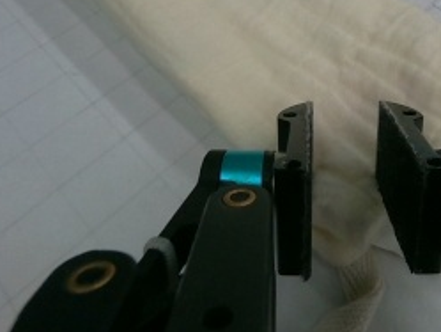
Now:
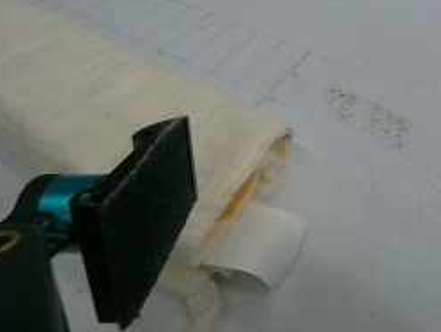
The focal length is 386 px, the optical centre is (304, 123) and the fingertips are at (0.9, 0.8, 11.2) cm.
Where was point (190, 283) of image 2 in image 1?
[345, 253]
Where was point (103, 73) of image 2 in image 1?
out of view
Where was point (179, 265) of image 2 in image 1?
[333, 234]
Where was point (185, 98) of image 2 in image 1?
out of view
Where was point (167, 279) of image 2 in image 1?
[318, 246]
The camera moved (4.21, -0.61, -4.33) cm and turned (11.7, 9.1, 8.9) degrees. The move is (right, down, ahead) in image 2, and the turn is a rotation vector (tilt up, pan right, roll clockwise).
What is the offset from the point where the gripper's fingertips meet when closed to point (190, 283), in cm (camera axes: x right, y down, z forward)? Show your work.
Same point in image 1: (345, 253)
Lens distortion: small
Without the rotation = (345, 253) rotated by (-11.7, -9.1, -8.9) degrees = (312, 343)
Parallax in x = 312 - 190 = 122 px
Pixels from centre = 312 - 304 = 8 px
Depth = (focal length * move right - pixels from centre * move ahead) / parallax = (386 * 4.21 - 8 * (-4.33)) / 122 = (1625.06 - (-34.64)) / 122 = 1659.7 / 122 = 13.6 cm
Right of the camera = (x - centre x) * depth / focal length = (190 - 304) * 13.6 / 386 = -4.0 cm
Down from the camera = (y - centre y) * depth / focal length = (283 - 123) * 13.6 / 386 = 5.6 cm
Offset = (right, down, depth) - fingertips = (-4.0, 5.6, 13.6) - (0.9, 0.8, 11.2) = (-4.9, 4.8, 2.4) cm
Would the fingertips close on that exact spot? no
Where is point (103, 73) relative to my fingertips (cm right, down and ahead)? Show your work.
Same point in image 1: out of view, so can't triangulate
Estimated depth: about 19.2 cm
Right of the camera = (x - centre x) * depth / focal length = (103 - 304) * 19.2 / 386 = -10.0 cm
Down from the camera = (y - centre y) * depth / focal length = (73 - 123) * 19.2 / 386 = -2.5 cm
Offset = (right, down, depth) - fingertips = (-10.0, -2.5, 19.2) - (0.9, 0.8, 11.2) = (-10.9, -3.3, 8.0) cm
Would the fingertips close on that exact spot? no
